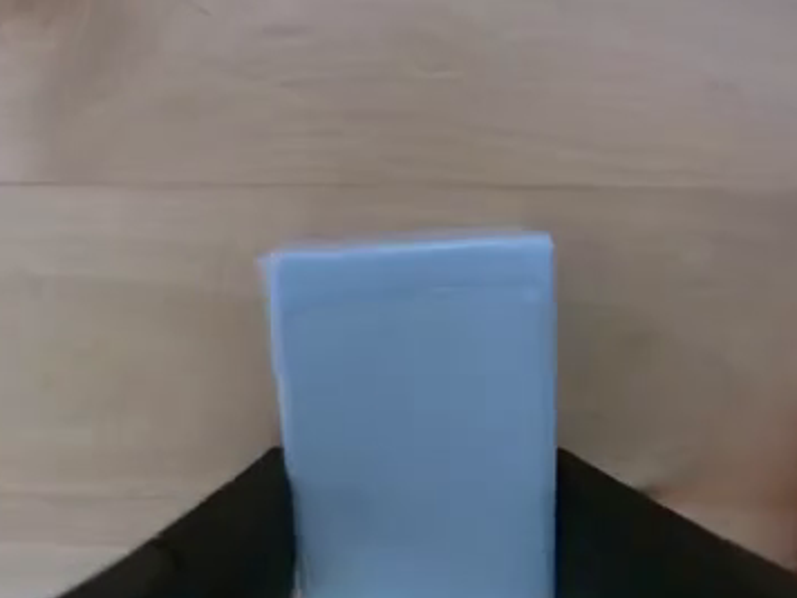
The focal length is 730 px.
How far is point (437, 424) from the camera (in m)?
0.09
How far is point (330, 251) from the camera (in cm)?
8.5
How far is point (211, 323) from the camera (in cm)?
9.3
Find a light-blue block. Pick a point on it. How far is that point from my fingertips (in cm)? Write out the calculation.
Where the fingertips would meet: pixel (416, 481), depth ≈ 11.0 cm
Light-blue block: pixel (415, 321), depth ≈ 8.6 cm
Forward = object depth - fingertip depth = 8.6 - 11.0 = -2.4 cm
Right of the fingertips ≈ -0.2 cm
Down from the fingertips ≈ -2.3 cm
Distance = √(forward² + right² + down²) = √((-2.4)² + (-0.2)² + (-2.3)²) = 3.3 cm
